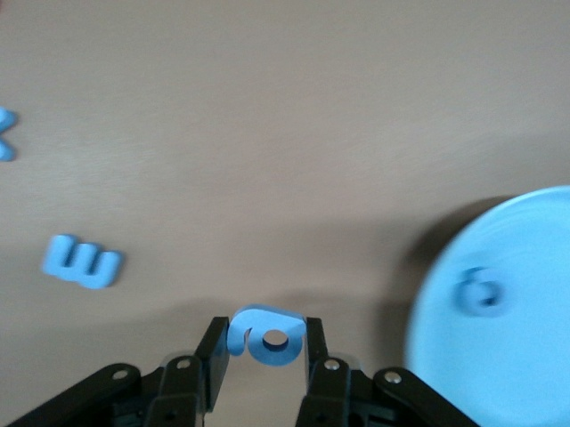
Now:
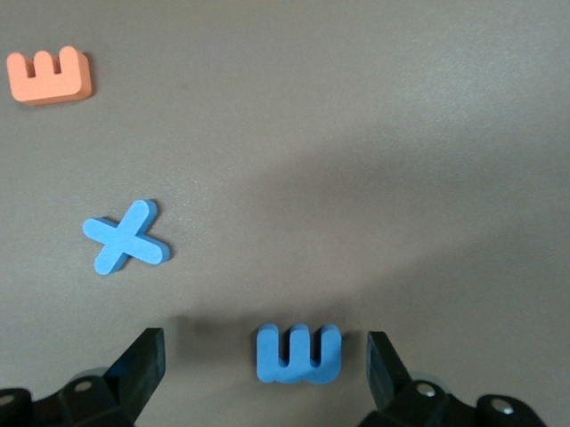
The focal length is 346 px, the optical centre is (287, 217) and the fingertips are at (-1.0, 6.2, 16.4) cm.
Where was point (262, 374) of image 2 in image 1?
[45, 267]
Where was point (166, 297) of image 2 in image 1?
out of view
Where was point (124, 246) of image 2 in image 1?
out of view
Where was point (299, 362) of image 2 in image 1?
[76, 267]
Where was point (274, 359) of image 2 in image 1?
[58, 260]
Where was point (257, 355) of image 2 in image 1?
[46, 253]
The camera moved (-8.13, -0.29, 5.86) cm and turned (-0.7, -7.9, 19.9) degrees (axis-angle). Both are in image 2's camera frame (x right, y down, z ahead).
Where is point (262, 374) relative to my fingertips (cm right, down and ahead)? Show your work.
Same point in image 1: (45, 267)
Lens distortion: small
With the camera's turn undone = (45, 267) rotated by (0.7, 7.9, -19.9) degrees = (137, 325)
Shift in x = 137 - 262 = -125 px
Pixels from centre = 137 - 287 = -150 px
Depth = (focal length * move right - pixels from centre * move ahead) / shift = (346 * (-8.13) - (-150) * 5.86) / (-125) = (-2812.98 - (-879)) / (-125) = -1933.98 / (-125) = 15.5 cm
Right of the camera = (x - centre x) * depth / focal length = (262 - 287) * 15.5 / 346 = -1.1 cm
Down from the camera = (y - centre y) * depth / focal length = (374 - 217) * 15.5 / 346 = 7.0 cm
Offset = (right, down, depth) - fingertips = (-1.1, 7.0, 15.5) - (-1.0, 6.2, 16.4) = (-0.1, 0.8, -0.9) cm
If I closed now, would that point be between the fingertips? yes
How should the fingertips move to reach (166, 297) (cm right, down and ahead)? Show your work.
Same point in image 1: out of view, so can't triangulate
Estimated depth: about 15.8 cm
Right of the camera = (x - centre x) * depth / focal length = (166 - 287) * 15.8 / 346 = -5.5 cm
Down from the camera = (y - centre y) * depth / focal length = (297 - 217) * 15.8 / 346 = 3.7 cm
Offset = (right, down, depth) - fingertips = (-5.5, 3.7, 15.8) - (-1.0, 6.2, 16.4) = (-4.5, -2.5, -0.6) cm
If I closed now, would that point be between the fingertips? no
